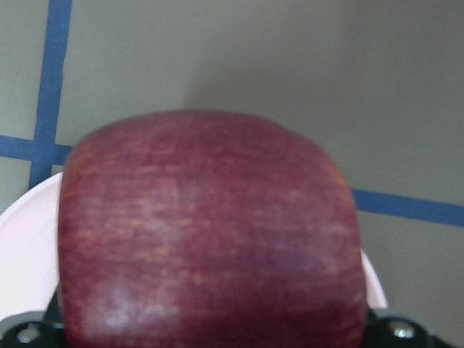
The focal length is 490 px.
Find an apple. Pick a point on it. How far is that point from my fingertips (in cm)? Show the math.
Where the fingertips would meet: pixel (199, 283), depth ≈ 15.9 cm
Apple: pixel (207, 261), depth ≈ 9.6 cm
Forward = object depth − fingertip depth = 9.6 − 15.9 = -6.3 cm
Right of the fingertips ≈ -0.3 cm
Down from the fingertips ≈ -2.0 cm
Distance = √(forward² + right² + down²) = √((-6.3)² + (-0.3)² + (-2.0)²) = 6.6 cm
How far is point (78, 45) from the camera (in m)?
0.22
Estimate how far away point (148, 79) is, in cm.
22.1
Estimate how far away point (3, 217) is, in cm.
20.0
